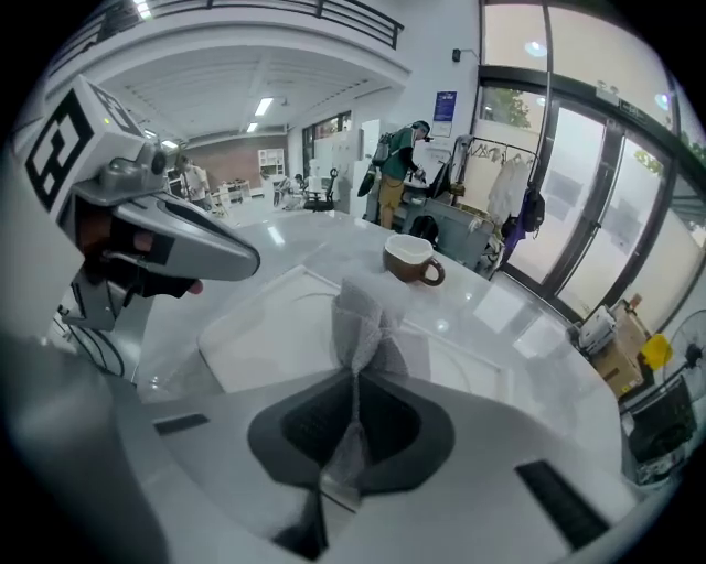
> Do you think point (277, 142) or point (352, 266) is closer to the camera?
Point (352, 266)
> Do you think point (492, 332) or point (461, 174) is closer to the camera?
Point (492, 332)
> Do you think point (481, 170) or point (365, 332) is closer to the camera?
Point (365, 332)
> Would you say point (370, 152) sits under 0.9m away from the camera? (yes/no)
No
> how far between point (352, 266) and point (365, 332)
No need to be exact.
0.3m
